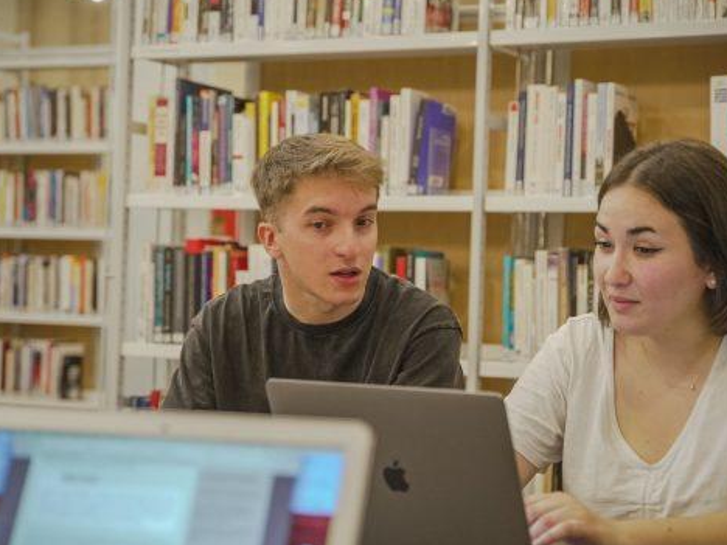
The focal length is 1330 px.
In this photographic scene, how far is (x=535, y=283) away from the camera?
3392 mm

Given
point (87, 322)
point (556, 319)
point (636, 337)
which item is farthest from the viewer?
point (87, 322)

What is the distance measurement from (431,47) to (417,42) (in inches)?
1.6

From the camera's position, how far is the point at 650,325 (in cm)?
205

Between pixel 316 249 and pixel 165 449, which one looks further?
pixel 316 249

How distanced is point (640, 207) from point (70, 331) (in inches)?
191

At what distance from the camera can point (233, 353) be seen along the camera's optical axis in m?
2.43

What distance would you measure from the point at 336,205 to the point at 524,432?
0.56m

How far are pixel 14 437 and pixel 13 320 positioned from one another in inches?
212

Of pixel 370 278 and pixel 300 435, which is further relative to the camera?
pixel 370 278

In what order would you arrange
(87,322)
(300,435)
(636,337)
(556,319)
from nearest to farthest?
(300,435), (636,337), (556,319), (87,322)

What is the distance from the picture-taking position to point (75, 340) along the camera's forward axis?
647 centimetres

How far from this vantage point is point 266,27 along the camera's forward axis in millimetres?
3699

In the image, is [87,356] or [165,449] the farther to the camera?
[87,356]

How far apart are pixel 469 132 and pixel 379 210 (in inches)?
14.2

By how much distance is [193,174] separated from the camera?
12.4 feet

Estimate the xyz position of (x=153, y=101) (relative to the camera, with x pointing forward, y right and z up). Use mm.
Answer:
(3833, -604, 490)

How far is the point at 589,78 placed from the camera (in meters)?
3.63

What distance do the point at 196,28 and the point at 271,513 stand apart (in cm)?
305

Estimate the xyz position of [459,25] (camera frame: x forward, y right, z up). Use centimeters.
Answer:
(371, 27, 69)

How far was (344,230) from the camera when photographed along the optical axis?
94.9 inches

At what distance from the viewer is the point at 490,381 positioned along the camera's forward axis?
373 cm

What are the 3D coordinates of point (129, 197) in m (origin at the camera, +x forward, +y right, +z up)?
(3.83, -0.67, 0.21)
